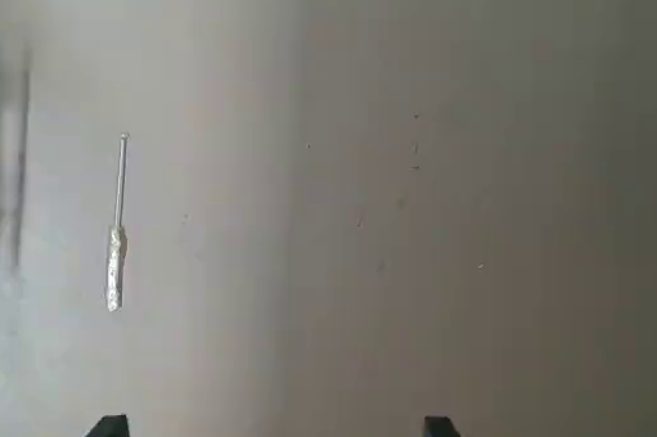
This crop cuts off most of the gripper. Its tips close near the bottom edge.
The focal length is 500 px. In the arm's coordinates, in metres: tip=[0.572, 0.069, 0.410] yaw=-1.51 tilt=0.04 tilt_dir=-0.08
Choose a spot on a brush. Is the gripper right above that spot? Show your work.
Brush: at (117, 238)
Going straight down, the gripper lands at: (299, 267)
Error right in the picture: about -0.202 m
Error up in the picture: about 0.035 m
Picture right, in the arm's axes = (cos(yaw), sin(yaw)) = (cos(-1.51), sin(-1.51)) = (0.061, -0.998)
Picture up, in the arm's axes = (-sin(yaw), cos(yaw)) = (0.998, 0.061)
Move = error right * picture right + error up * picture up = -0.202 * (0.061, -0.998) + 0.035 * (0.998, 0.061) = (0.023, 0.204) m
New position = tip + move = (0.572, 0.069) + (0.023, 0.204) = (0.595, 0.273) m
Distance to move = sqrt(0.023^2 + 0.204^2) = 0.205 m
Lined up (within 0.02 m)? 0.205 >= 0.02, so no
